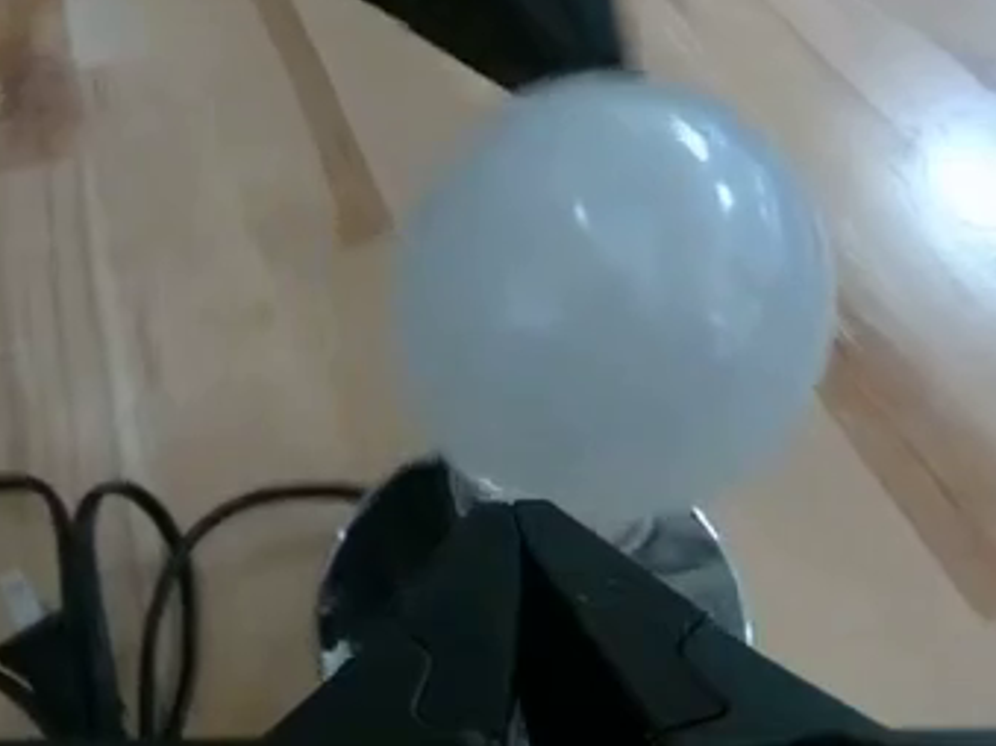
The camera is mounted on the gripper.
To grasp the white bulb, the gripper must open about 5.6 cm.
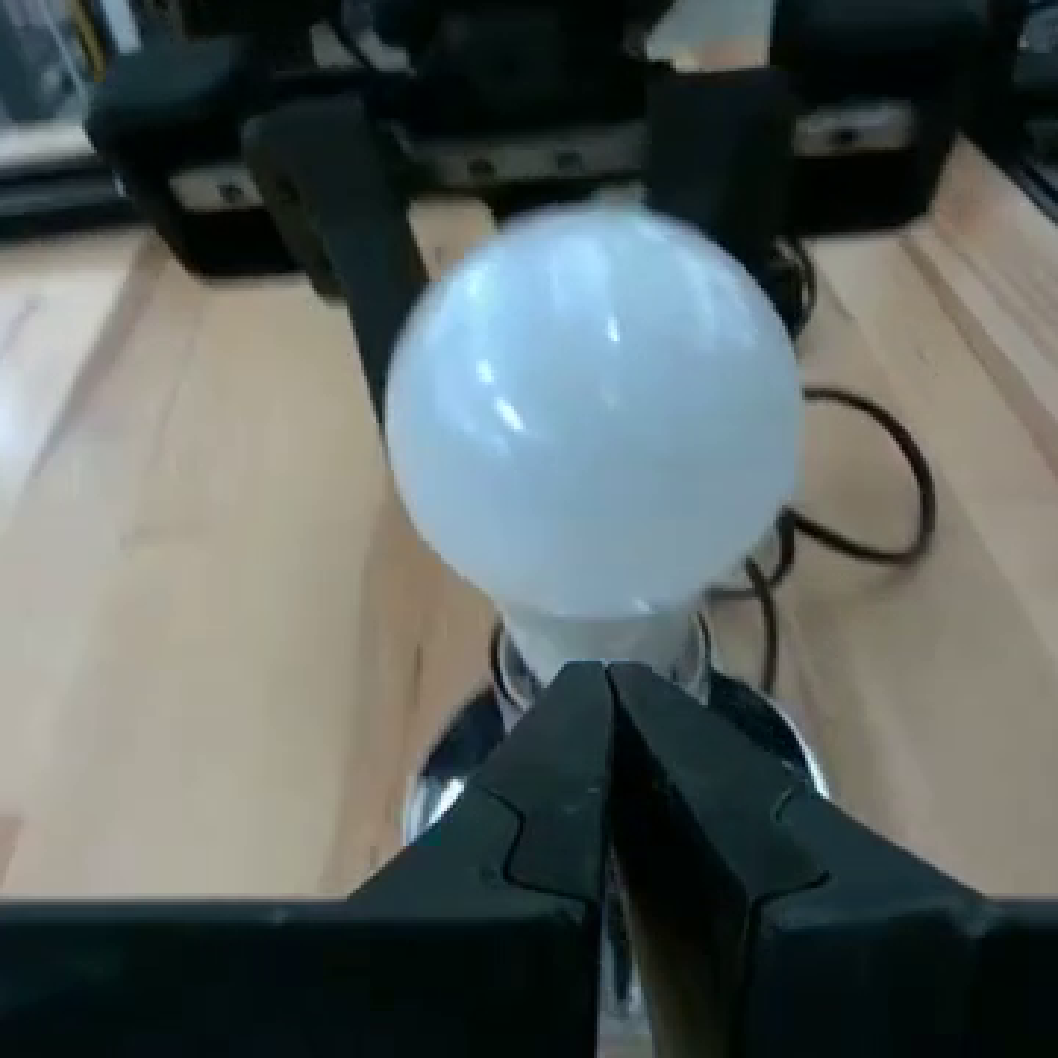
To grasp the bulb, the gripper must open about 5.5 cm.
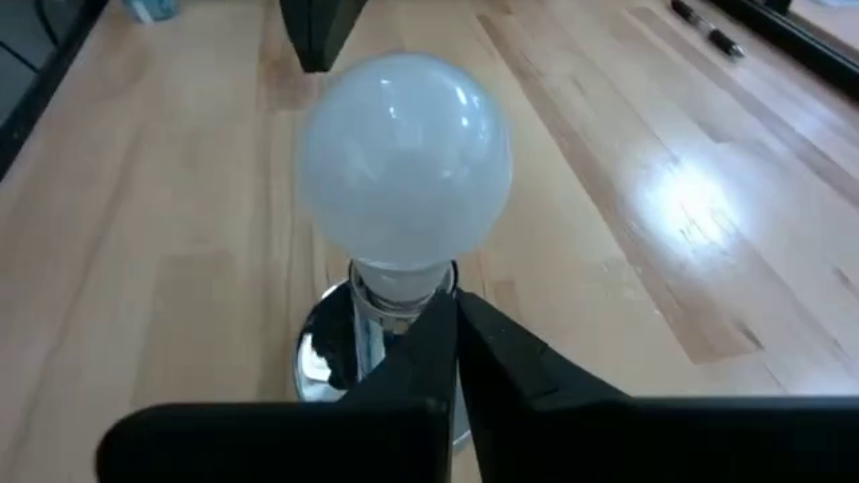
To grasp the lightbulb, the gripper must open about 5.0 cm.
